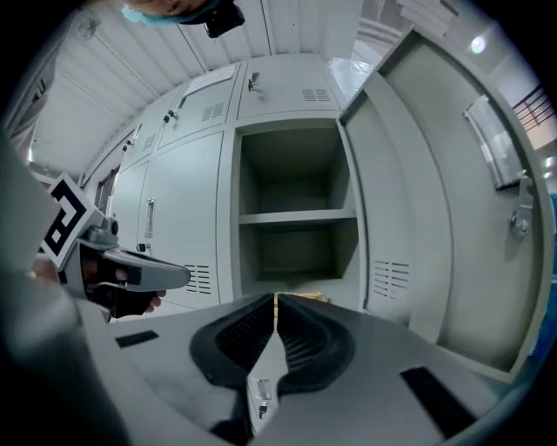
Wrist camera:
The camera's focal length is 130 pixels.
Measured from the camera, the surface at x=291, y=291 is 36.8 cm away.
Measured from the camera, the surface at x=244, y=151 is 36.6 cm away.
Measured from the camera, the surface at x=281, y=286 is 41.7 cm away.
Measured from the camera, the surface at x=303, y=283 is 42.8 cm away.
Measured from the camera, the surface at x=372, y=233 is 20.0 cm away.
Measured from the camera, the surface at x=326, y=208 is 60.6 cm away.
